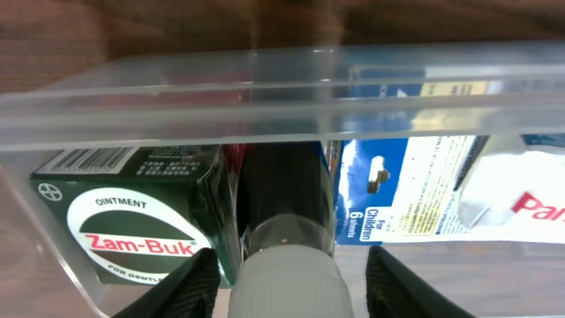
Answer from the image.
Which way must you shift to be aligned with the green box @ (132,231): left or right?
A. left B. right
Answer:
A
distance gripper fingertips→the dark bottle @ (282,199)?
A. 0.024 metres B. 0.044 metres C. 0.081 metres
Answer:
A
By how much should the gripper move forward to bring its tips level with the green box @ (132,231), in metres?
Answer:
0.009 metres
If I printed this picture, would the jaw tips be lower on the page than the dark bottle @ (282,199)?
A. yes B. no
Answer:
A
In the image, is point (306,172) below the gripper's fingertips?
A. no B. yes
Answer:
A
